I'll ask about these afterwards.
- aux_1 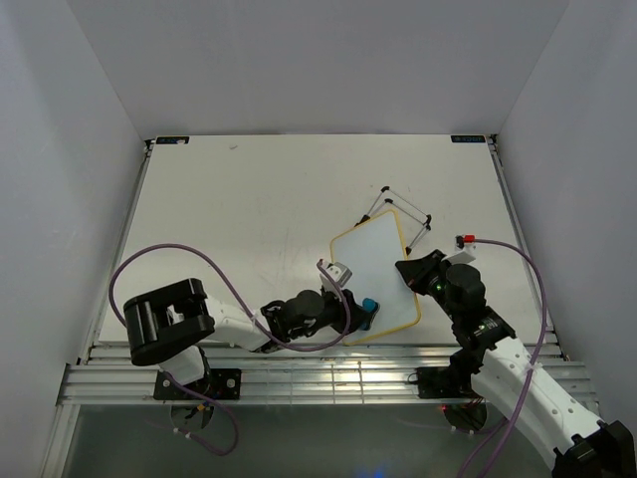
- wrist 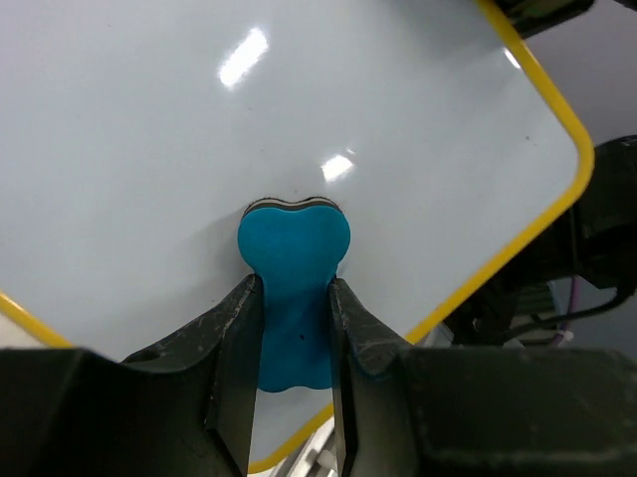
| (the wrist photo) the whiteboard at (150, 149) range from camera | 14.2 centimetres. |
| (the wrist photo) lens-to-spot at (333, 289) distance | 12.9 centimetres. |
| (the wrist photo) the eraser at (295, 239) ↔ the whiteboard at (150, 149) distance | 6.4 centimetres. |
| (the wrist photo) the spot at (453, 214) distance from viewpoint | 15.8 centimetres. |
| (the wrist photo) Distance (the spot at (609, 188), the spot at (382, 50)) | 19.2 centimetres. |
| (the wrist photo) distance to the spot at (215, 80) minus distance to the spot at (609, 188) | -10.4 centimetres. |
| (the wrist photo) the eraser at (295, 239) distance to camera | 13.1 centimetres. |
